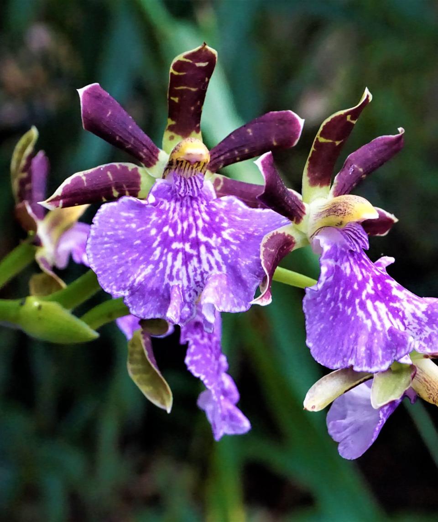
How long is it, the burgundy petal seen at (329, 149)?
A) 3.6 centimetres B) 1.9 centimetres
A
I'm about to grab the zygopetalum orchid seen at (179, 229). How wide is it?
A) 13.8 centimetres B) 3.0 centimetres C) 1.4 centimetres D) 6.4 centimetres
D
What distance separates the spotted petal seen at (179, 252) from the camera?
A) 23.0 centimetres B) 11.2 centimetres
A
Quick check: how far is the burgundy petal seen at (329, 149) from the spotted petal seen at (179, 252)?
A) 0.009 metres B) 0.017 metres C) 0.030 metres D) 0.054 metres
D
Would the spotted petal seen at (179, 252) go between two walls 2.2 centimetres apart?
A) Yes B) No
B
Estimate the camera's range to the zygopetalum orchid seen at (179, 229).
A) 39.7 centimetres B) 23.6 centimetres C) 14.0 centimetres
B
